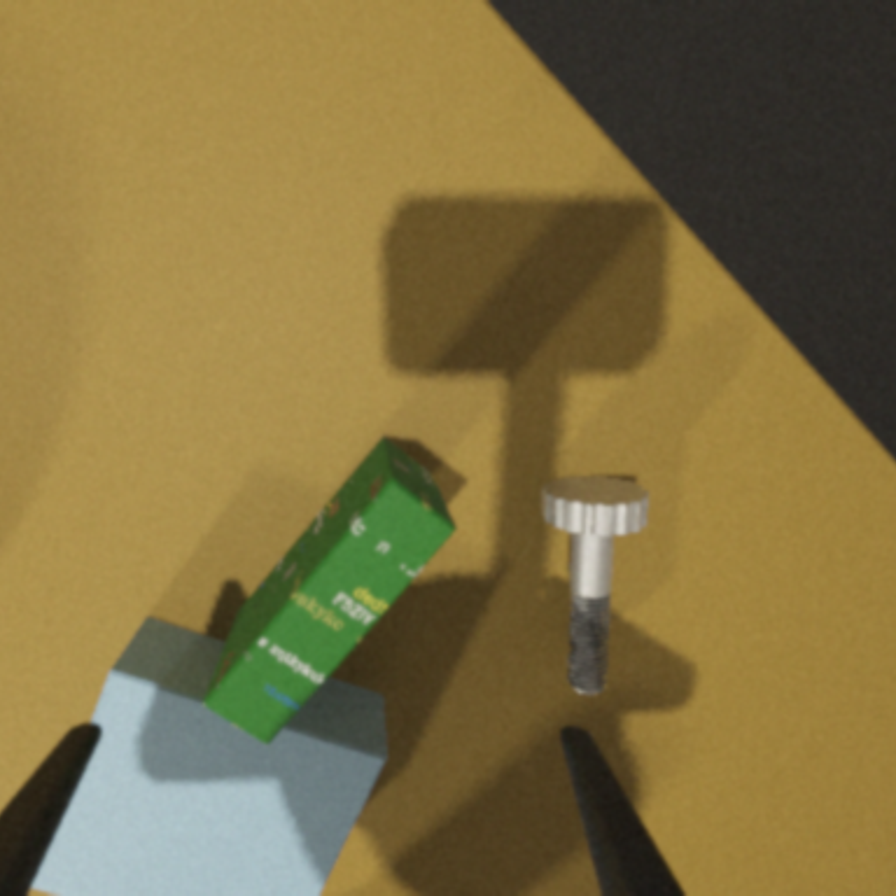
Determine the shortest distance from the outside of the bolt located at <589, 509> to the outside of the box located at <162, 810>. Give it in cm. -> 5.8
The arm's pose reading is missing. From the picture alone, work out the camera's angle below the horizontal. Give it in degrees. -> 74
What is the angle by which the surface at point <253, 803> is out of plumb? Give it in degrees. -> 90
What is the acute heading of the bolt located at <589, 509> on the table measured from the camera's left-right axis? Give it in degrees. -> 89
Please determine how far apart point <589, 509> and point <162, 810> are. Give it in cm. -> 14.5
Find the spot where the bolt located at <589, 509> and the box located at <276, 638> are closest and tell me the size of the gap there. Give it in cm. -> 3.1
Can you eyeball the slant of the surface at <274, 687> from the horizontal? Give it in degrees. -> 0
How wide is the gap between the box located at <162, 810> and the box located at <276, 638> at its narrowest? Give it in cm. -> 0.7
